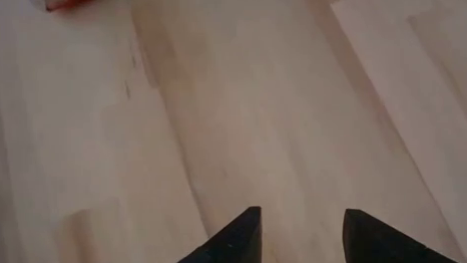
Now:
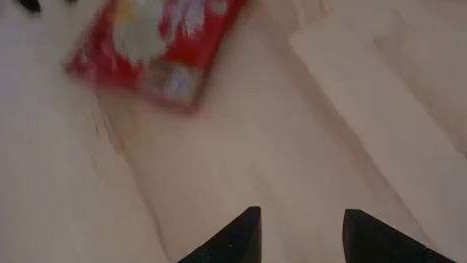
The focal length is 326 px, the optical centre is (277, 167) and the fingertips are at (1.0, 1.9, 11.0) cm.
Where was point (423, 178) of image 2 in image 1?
[441, 153]
